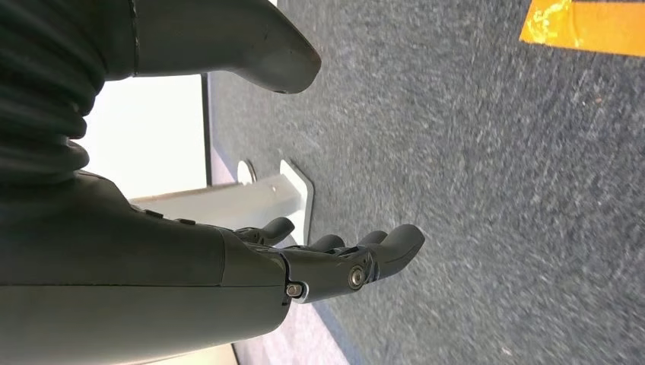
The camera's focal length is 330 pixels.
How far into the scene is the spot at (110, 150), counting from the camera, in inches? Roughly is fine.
123 in
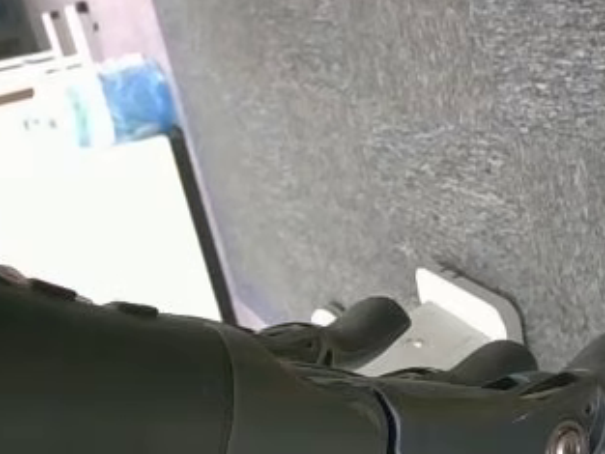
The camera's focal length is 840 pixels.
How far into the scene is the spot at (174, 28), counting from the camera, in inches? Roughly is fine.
124 in
